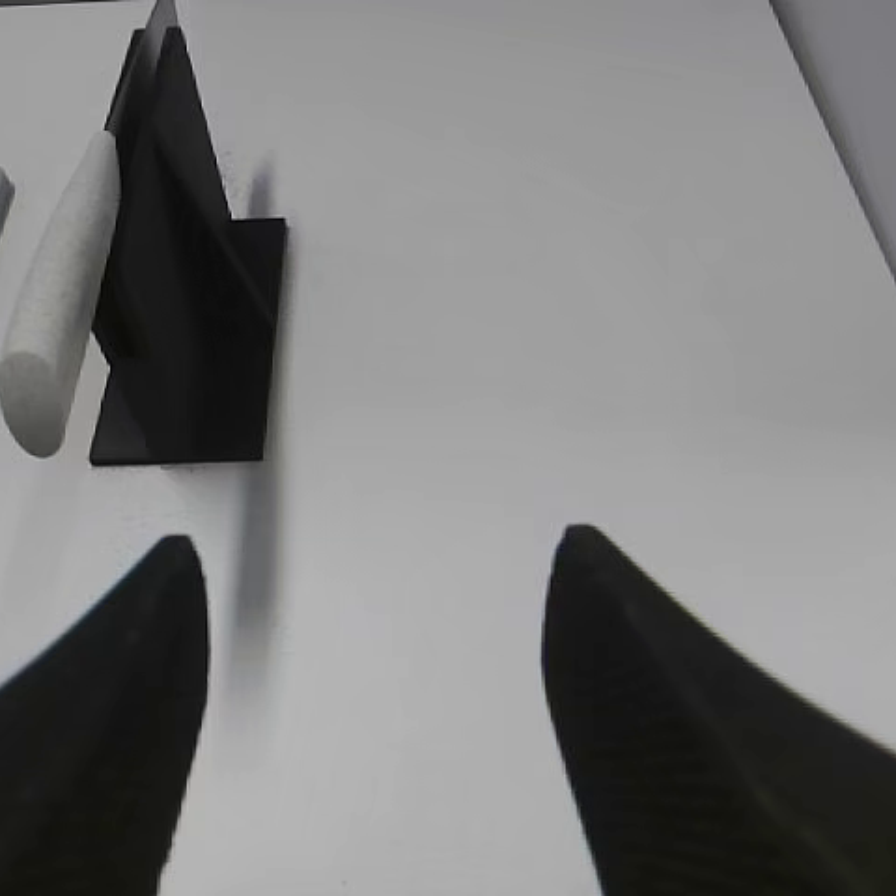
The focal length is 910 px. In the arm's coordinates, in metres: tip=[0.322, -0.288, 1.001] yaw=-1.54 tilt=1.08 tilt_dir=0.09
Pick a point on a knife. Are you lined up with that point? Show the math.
Knife: at (51, 308)
Going straight down, the gripper lands: below the image
Offset right in the image ≈ -0.100 m
Offset up in the image ≈ 0.133 m
Image right, in the arm's axes = (cos(yaw), sin(yaw)) = (cos(-1.54), sin(-1.54)) = (0.031, -1.000)
Image up, in the arm's axes = (-sin(yaw), cos(yaw)) = (1.000, 0.031)
Move = offset right × image right + offset up × image up = -0.100 × (0.031, -1.000) + 0.133 × (1.000, 0.031) = (0.130, 0.104) m
Target = tip + move = (0.322, -0.288) + (0.130, 0.104) = (0.452, -0.184) m
Distance to move = √(0.130² + 0.104²) = 0.166 m
Lined up (within 0.02 m)? 0.166 ≥ 0.02, so no
